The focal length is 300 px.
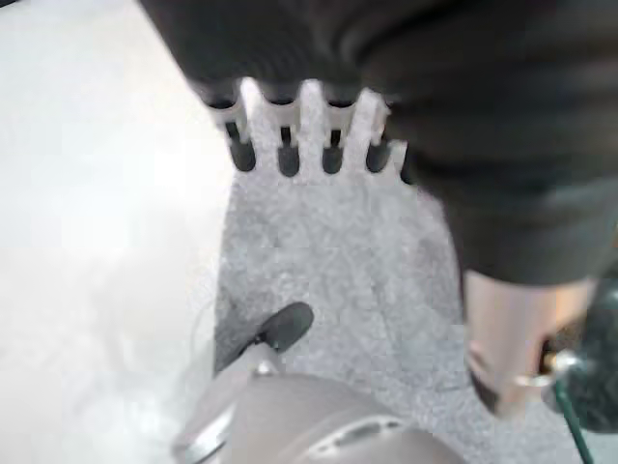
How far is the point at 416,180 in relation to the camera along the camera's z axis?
0.066 meters

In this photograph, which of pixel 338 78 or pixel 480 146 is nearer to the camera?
pixel 480 146

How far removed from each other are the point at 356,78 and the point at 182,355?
603mm

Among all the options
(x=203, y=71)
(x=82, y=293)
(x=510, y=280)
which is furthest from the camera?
(x=82, y=293)

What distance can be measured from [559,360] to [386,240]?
560mm

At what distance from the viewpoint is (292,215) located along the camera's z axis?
2.041 ft

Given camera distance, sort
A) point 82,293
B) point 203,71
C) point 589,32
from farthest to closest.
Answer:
point 82,293 → point 203,71 → point 589,32

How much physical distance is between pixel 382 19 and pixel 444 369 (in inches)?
26.48

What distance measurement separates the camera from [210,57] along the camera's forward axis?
0.256 feet

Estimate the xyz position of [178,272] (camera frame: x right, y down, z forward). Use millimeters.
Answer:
(-264, 48, 588)

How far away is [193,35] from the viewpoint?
0.072 meters

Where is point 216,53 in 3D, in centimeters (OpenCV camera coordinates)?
(-2.4, -4.8, 7.5)

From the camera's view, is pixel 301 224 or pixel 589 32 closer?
pixel 589 32

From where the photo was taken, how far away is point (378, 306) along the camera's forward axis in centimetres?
61.4

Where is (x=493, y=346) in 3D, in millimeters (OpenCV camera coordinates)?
(52, 29, 87)

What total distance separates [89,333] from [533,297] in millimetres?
677

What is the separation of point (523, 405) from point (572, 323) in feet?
0.170

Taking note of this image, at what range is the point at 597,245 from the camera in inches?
1.84

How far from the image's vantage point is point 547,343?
0.079 metres

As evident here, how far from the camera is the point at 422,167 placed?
6.2cm

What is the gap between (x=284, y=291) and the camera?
59.3cm

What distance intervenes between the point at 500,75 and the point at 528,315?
0.057 metres

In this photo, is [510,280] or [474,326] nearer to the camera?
[510,280]
